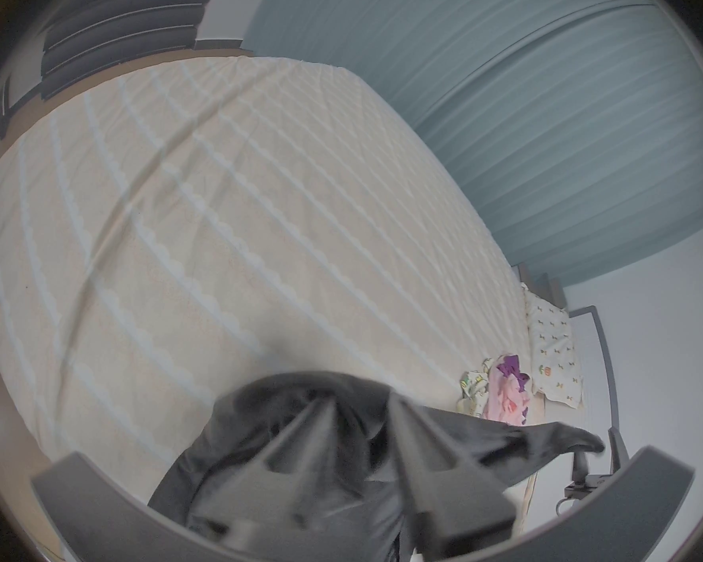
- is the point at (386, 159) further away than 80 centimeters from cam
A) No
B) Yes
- A
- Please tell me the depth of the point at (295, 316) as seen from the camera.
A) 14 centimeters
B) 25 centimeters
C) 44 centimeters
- B
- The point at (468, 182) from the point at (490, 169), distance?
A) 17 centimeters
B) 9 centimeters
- A
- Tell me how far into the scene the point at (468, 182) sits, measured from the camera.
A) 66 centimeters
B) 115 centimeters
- B
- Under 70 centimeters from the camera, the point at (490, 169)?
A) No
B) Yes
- A
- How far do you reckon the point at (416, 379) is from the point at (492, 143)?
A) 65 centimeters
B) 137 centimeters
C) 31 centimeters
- B
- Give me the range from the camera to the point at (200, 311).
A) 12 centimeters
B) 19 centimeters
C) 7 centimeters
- B
